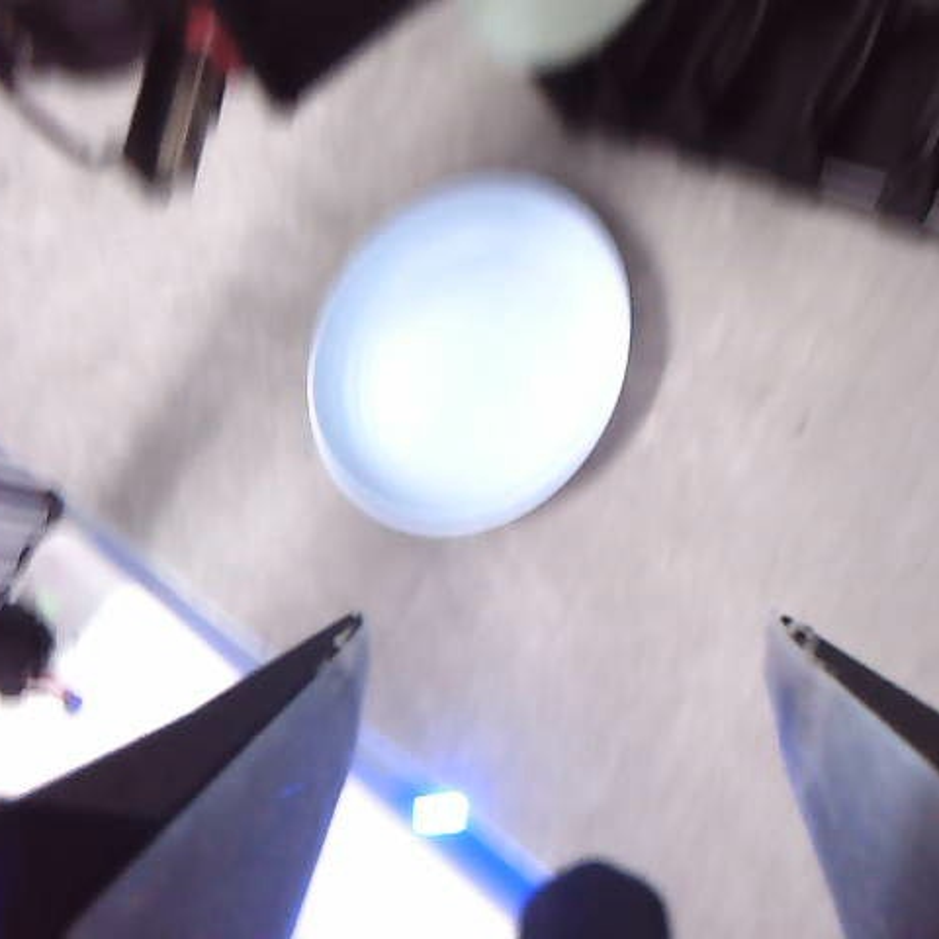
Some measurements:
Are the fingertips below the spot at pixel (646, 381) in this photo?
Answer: yes
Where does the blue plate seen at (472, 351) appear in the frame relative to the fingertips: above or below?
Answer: above
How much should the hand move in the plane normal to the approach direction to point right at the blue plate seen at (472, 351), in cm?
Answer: left: 6; down: 5
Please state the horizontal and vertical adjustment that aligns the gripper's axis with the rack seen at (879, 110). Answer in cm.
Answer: right: 15; up: 8
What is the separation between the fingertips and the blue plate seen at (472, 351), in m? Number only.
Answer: 0.39
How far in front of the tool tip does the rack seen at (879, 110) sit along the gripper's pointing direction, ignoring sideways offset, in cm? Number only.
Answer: 35
